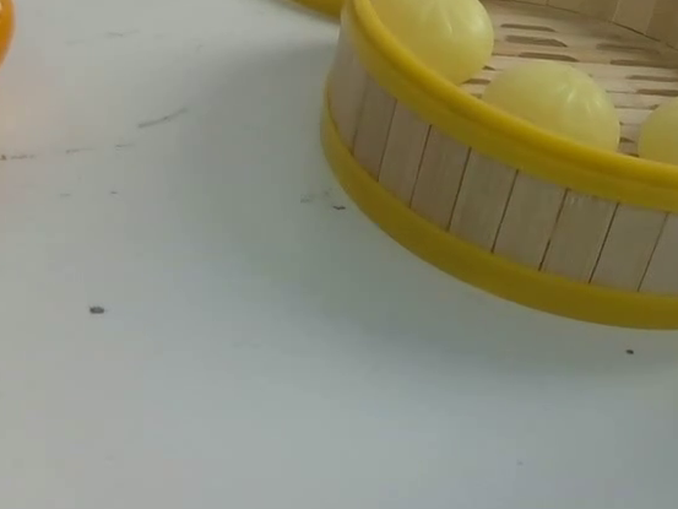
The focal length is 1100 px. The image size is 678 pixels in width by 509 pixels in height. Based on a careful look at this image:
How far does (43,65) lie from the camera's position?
46.4 centimetres

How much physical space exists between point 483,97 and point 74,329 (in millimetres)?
167

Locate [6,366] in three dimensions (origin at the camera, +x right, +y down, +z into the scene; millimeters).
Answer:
(-92, 31, 333)

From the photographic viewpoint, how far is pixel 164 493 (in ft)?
1.004

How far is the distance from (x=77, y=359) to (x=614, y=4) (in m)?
0.332

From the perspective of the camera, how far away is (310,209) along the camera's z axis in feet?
1.376

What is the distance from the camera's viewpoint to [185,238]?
0.392m

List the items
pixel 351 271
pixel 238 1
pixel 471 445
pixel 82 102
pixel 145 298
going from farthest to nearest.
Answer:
pixel 238 1, pixel 82 102, pixel 351 271, pixel 145 298, pixel 471 445

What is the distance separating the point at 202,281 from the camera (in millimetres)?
376

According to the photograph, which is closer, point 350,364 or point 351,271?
point 350,364

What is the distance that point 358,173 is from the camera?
42.5cm

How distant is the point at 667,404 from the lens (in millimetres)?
365

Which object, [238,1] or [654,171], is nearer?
[654,171]

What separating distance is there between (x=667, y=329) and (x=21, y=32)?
287 mm

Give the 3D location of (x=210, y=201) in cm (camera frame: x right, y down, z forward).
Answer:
(-4.6, -1.9, 41.2)

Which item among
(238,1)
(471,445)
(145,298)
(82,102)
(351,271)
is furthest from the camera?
(238,1)

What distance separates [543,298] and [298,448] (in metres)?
0.116

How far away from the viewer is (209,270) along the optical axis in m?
0.381

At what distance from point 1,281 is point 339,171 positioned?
0.439ft

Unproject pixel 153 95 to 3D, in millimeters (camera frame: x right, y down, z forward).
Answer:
(-73, -64, 462)

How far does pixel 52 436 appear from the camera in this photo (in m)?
0.315

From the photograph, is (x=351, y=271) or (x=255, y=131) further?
(x=255, y=131)

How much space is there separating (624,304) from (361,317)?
0.320 feet
